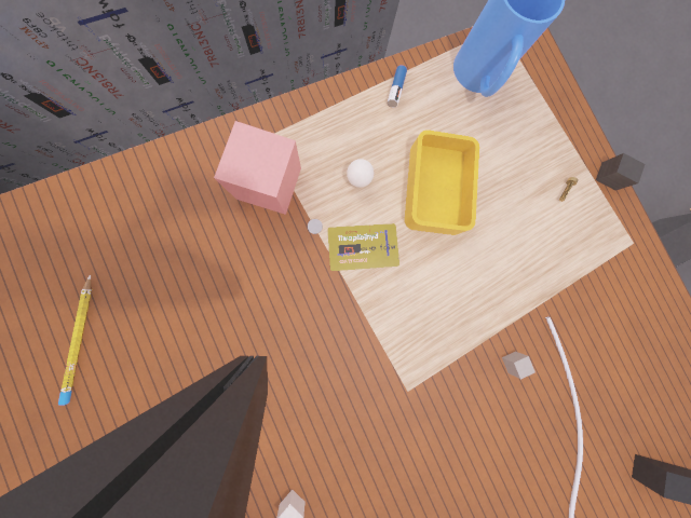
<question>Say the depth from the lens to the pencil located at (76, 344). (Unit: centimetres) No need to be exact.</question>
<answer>26 cm</answer>
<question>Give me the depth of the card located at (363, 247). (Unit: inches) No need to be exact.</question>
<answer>12 in</answer>
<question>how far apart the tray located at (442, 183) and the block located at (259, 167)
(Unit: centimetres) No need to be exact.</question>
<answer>22 cm</answer>
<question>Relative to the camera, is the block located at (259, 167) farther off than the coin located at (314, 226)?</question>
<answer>No</answer>
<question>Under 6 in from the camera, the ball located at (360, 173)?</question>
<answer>No</answer>
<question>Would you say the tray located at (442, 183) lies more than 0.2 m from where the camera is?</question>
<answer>Yes</answer>
